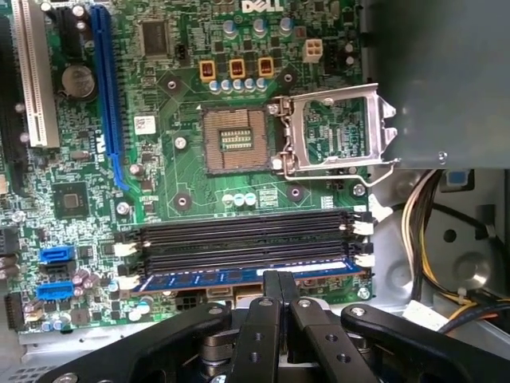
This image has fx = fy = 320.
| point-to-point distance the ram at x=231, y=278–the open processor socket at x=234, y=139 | 8.8 cm |
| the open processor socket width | 4.0 cm |
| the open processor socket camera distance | 20.5 cm |
